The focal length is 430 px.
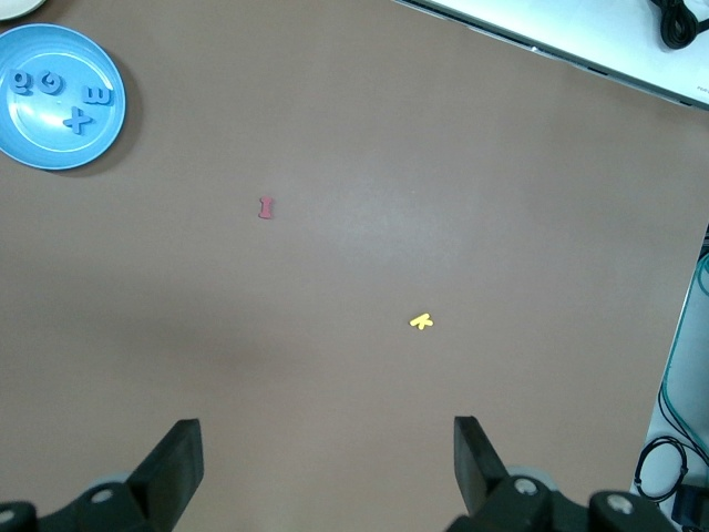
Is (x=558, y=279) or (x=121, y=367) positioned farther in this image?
(x=558, y=279)

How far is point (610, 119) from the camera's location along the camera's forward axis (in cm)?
72.2

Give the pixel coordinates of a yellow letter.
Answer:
[420, 323]

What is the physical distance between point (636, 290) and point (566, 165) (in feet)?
0.83

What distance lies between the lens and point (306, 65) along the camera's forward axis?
2.155 ft

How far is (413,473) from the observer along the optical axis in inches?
28.10

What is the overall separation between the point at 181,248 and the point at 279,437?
0.33 metres

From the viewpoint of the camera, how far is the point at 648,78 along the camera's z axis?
72.0 cm

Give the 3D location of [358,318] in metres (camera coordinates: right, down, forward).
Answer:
(0.002, 0.081, 0.688)

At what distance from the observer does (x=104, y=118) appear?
619 millimetres

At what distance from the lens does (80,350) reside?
640 millimetres

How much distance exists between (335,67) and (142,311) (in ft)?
1.57

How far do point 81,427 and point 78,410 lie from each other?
0.086 ft

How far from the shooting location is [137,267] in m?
0.64

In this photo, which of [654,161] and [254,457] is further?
[654,161]

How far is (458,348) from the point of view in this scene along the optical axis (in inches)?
28.00

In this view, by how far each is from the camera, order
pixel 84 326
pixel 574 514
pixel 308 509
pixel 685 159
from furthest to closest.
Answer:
pixel 685 159 > pixel 308 509 > pixel 84 326 > pixel 574 514

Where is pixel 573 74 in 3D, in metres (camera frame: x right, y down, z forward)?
(0.361, -0.322, 0.709)
